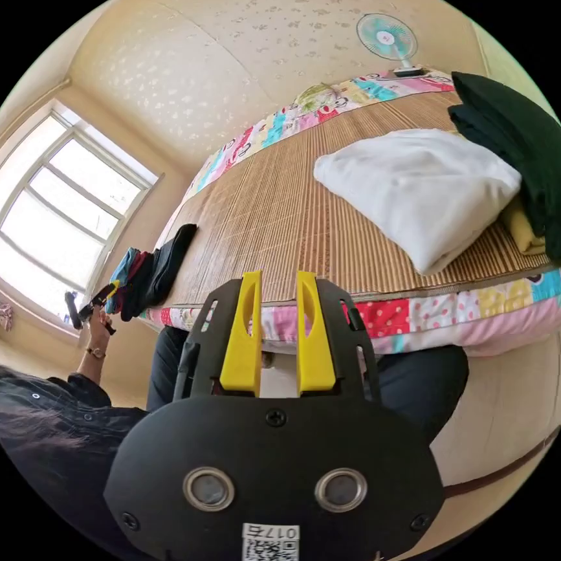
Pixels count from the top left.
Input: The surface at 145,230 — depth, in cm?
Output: 146.0cm or so.
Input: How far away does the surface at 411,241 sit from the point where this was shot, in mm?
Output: I'd estimate 188mm.
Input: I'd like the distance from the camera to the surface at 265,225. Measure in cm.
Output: I'd say 47.2cm.
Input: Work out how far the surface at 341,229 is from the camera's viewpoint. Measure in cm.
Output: It's roughly 32.8cm from the lens.
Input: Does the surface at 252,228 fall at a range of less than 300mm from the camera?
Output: no
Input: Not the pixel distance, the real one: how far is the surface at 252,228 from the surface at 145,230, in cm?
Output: Approximately 163.9cm.
